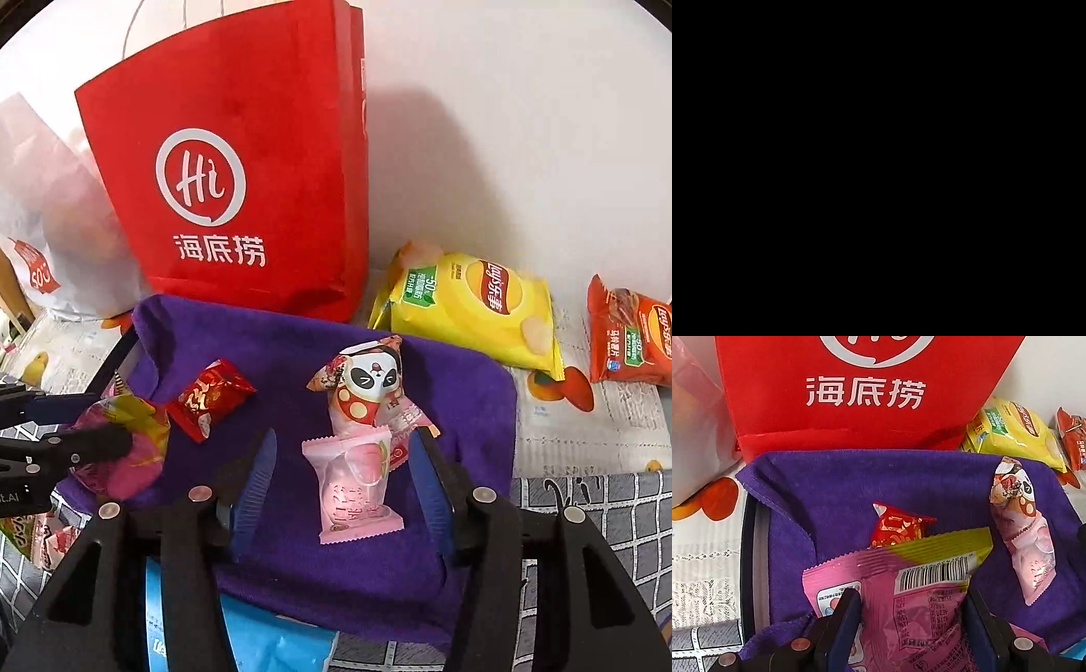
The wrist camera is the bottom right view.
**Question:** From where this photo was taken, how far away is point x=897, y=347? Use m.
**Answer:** About 0.163m

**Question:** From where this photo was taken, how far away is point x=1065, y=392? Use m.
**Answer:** About 0.366m

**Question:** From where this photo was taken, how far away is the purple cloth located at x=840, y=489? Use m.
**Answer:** About 0.232m

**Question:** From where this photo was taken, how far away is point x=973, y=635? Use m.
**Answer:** About 0.083m

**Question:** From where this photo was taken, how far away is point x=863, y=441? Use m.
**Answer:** About 0.234m

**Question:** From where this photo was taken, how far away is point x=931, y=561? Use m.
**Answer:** About 0.102m

